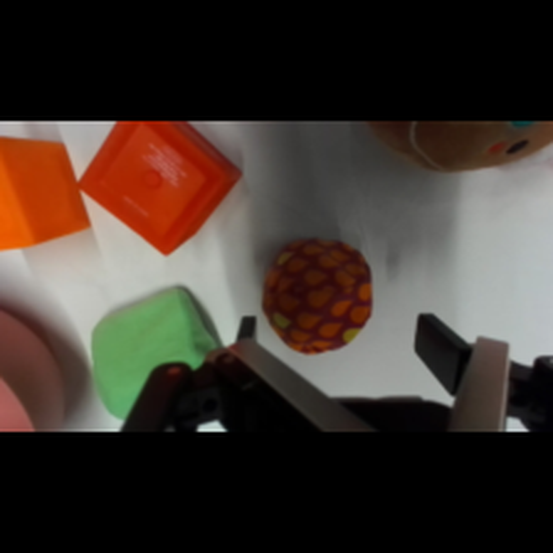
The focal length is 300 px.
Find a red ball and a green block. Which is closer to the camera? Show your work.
Red ball: pixel (319, 295), depth ≈ 15.7 cm
Green block: pixel (149, 346), depth ≈ 19.6 cm
Comparison: 15.7 < 19.6
Closer to the camera: red ball
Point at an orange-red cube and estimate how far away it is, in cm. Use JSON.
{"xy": [161, 178], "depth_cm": 14.4}
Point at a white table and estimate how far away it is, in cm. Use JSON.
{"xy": [408, 223], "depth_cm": 19.7}
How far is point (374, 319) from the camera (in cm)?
22.0
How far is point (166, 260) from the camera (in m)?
0.21
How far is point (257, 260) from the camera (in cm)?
20.7
